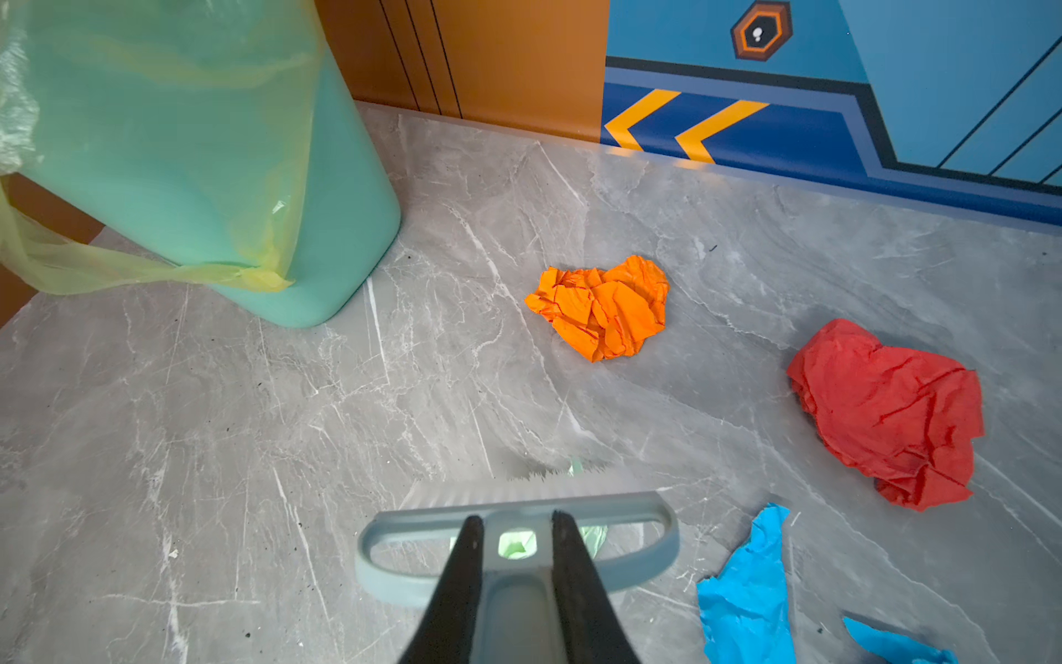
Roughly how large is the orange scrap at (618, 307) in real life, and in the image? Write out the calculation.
Physical size ~ 10.4 cm
Opposite edges: (545, 318), (665, 301)
Apparent size = sqrt((665 - 545)**2 + (318 - 301)**2) = 121 px
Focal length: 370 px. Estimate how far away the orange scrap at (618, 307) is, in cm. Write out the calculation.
Distance from the camera = focal length * physical size / apparent size = 370 * 10.4 / 121 = 31.8 cm
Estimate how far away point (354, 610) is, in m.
0.268
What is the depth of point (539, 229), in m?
0.399
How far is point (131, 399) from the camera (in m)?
0.373
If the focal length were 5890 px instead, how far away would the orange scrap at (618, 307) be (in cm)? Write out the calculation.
Distance from the camera = focal length * physical size / apparent size = 5890 * 10.4 / 121 = 506.2 cm
